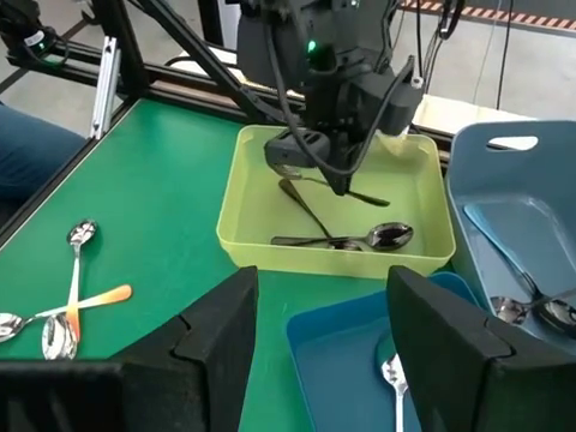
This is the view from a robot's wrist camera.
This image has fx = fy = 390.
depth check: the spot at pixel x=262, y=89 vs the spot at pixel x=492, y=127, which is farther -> The spot at pixel x=262, y=89.
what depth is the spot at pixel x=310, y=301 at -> 45 centimeters.
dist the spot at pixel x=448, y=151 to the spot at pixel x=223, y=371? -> 57 centimeters.
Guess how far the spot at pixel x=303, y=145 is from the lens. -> 34 centimeters.
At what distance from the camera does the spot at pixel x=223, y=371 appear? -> 7 centimeters.
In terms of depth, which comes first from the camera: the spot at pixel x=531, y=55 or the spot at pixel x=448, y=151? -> The spot at pixel x=448, y=151.
